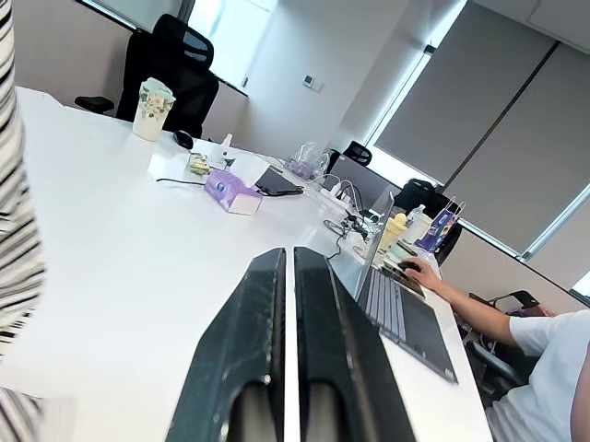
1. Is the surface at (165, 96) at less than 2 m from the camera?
yes
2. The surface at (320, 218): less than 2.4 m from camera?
yes
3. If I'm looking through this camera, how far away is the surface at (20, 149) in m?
Approximately 0.113 m.
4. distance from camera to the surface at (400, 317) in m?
I'd estimate 0.691 m.
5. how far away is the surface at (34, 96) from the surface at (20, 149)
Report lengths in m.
That's roughly 0.855 m.
